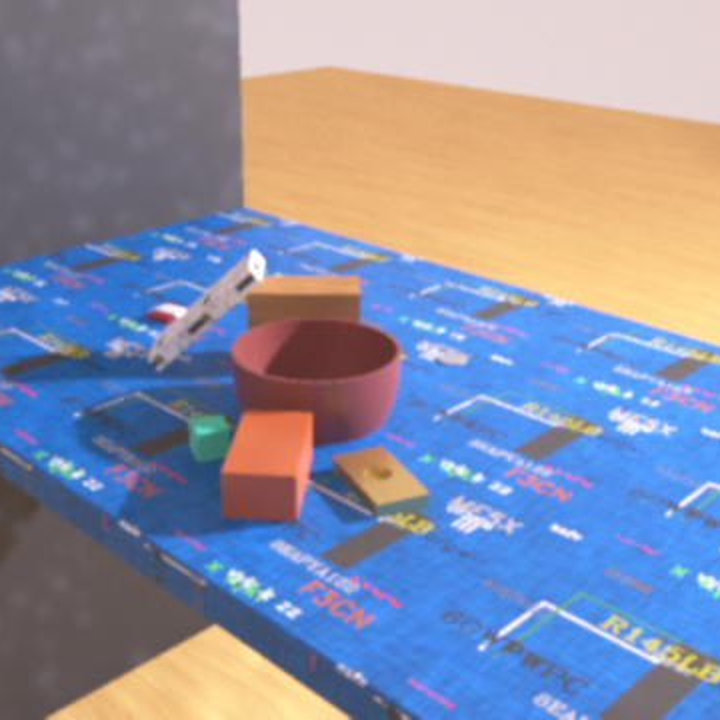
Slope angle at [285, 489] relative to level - 90°
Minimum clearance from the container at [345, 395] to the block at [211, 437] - 24 millimetres
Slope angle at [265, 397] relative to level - 86°
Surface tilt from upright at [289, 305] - 2°
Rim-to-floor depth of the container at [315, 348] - 51 millimetres
